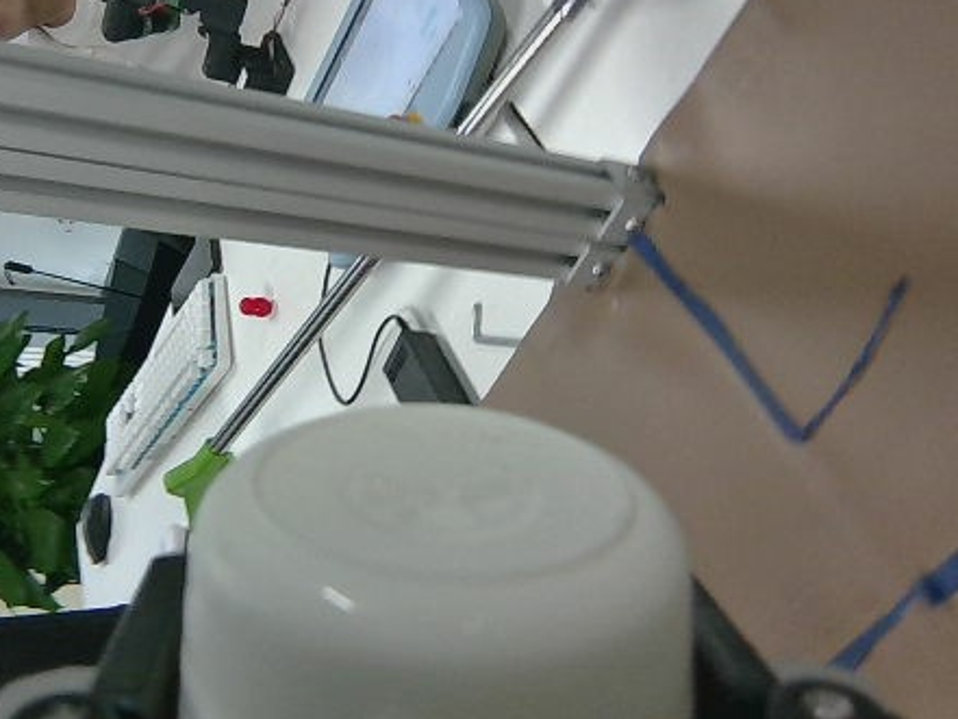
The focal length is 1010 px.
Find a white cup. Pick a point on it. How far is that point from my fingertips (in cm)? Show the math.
Where the fingertips would meet: pixel (411, 598), depth ~ 16.0 cm
White cup: pixel (446, 581), depth ~ 10.1 cm
Ahead = object depth - fingertip depth = 10.1 - 16.0 = -5.9 cm
Right of the fingertips ~ -0.1 cm
Down from the fingertips ~ -2.3 cm
Straight-line distance = sqrt(ahead**2 + right**2 + down**2) = sqrt((-5.9)**2 + (-0.1)**2 + (-2.3)**2) = 6.3 cm
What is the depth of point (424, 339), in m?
0.81
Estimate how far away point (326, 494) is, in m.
0.12
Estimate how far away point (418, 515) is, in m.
0.11
